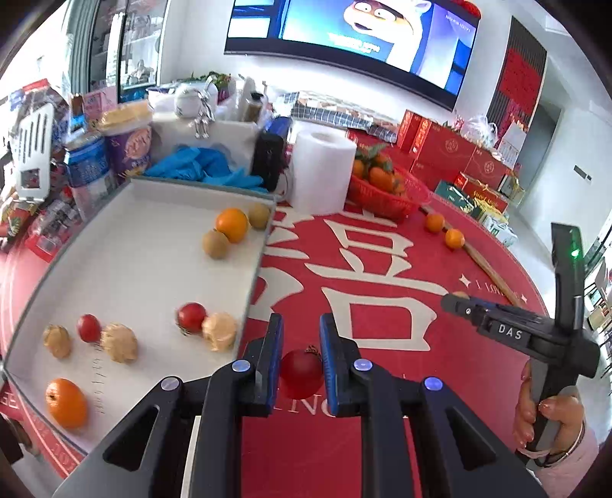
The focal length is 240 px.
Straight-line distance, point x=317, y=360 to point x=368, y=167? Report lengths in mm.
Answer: around 309 millimetres
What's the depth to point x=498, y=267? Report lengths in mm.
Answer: around 338 millimetres
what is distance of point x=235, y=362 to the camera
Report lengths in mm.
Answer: around 77 millimetres
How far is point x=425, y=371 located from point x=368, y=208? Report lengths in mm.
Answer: around 239 millimetres
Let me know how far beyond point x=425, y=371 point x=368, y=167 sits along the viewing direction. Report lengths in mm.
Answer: around 148 millimetres
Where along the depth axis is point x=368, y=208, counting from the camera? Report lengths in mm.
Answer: around 334 millimetres
